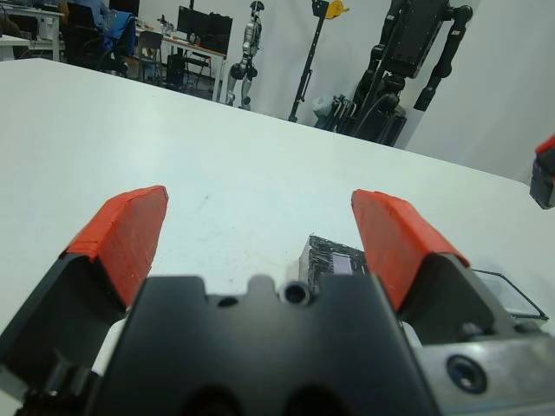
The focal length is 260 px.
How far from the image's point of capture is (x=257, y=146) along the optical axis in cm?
45.8

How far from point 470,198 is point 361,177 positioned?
215mm

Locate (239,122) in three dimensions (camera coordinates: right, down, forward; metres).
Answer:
(-0.048, -0.206, 0.557)

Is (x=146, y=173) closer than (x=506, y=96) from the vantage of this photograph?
Yes

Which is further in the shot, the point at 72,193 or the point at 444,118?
the point at 444,118

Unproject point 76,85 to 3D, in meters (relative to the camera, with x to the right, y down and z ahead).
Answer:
(-0.359, -0.259, 0.499)

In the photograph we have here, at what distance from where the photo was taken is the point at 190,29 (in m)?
2.757

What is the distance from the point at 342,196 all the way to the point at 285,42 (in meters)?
2.794

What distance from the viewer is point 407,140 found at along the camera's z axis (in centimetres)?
266.3

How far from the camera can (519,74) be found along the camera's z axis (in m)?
2.319

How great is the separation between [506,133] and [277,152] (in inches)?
129.07

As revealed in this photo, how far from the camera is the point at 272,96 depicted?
9.165ft

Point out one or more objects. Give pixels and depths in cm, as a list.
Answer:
- chair (83,39): 225.2 cm
- pale wall (286,42): 256.1 cm

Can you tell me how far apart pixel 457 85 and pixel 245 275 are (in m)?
3.183

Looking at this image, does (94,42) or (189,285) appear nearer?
(189,285)

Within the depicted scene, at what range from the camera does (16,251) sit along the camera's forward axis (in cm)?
15.1

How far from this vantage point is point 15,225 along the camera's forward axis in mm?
168

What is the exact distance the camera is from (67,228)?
0.179m
